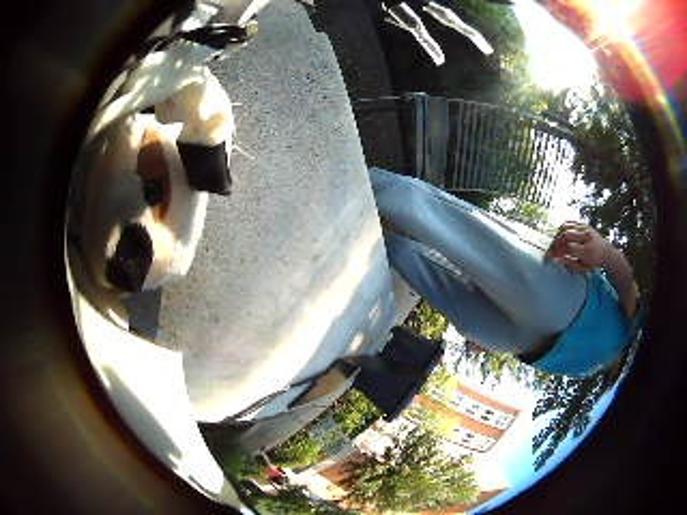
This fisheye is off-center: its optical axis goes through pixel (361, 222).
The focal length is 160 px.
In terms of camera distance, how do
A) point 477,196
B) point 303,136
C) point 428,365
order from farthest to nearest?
point 477,196 → point 428,365 → point 303,136

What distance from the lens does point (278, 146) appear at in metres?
0.115

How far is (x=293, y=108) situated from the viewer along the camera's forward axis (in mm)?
109

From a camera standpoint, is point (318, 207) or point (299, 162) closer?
point (299, 162)

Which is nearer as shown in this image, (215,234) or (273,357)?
(215,234)

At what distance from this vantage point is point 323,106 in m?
0.128

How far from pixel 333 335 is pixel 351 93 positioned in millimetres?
976

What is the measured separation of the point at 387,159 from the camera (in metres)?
1.044

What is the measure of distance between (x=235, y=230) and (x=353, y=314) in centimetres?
30.9

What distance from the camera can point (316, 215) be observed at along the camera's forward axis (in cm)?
17.6

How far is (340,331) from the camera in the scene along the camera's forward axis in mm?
330

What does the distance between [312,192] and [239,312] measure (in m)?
0.149

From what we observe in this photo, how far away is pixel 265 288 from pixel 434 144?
645 mm

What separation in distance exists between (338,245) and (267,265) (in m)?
0.100

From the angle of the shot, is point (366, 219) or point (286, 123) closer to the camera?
point (286, 123)

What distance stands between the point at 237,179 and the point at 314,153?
0.251ft

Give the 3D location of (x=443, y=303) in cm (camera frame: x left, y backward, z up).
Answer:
(-28.1, -47.1, -21.8)

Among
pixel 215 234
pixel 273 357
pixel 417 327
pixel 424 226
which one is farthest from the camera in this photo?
pixel 417 327

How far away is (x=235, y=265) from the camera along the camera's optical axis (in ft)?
0.395

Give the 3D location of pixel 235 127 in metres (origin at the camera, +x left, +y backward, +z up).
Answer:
(0.089, -0.083, 0.079)

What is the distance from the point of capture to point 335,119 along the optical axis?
0.145 m

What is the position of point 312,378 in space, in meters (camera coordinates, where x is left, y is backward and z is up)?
(0.112, -0.303, -0.345)

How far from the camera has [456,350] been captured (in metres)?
3.588
